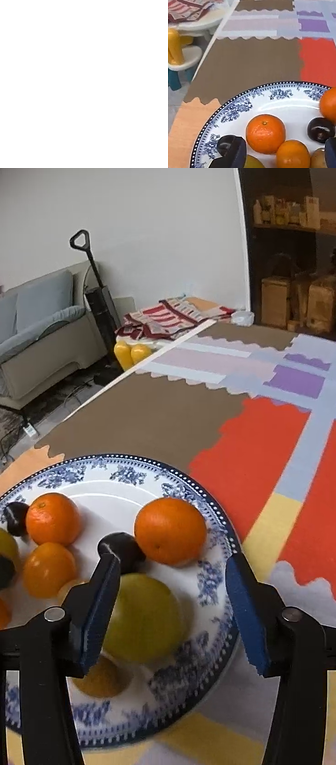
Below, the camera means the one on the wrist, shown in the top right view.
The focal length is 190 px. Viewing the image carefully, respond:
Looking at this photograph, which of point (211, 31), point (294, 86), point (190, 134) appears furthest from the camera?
point (211, 31)

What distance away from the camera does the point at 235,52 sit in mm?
338

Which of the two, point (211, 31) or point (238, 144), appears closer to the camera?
point (238, 144)

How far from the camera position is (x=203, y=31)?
1087 millimetres

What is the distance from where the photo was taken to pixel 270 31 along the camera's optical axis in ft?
1.272

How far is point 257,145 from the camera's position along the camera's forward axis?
0.568 feet

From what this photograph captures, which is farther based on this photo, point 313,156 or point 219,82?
point 219,82

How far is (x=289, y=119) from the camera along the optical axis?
21.7cm

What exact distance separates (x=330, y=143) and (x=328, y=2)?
0.534m

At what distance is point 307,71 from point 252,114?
0.118 meters

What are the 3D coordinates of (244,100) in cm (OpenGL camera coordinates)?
(-1.0, -2.0, -23.5)

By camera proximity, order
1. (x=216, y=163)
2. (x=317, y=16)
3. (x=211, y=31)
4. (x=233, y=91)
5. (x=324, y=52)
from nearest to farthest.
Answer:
(x=216, y=163), (x=233, y=91), (x=324, y=52), (x=317, y=16), (x=211, y=31)

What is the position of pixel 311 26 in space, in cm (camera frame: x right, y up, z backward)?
(12.8, 12.9, -39.6)

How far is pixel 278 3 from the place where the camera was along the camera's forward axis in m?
0.517

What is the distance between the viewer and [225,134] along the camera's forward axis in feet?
0.669

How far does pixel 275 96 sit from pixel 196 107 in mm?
105

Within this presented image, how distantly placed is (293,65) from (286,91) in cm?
7.1

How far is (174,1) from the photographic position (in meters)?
1.260

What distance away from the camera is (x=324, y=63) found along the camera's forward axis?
295 millimetres

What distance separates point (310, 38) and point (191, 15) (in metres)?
0.971

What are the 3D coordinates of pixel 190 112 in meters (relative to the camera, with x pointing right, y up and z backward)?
(-0.082, -0.036, -0.240)

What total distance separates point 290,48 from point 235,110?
168mm

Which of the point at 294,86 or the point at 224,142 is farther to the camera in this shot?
the point at 294,86
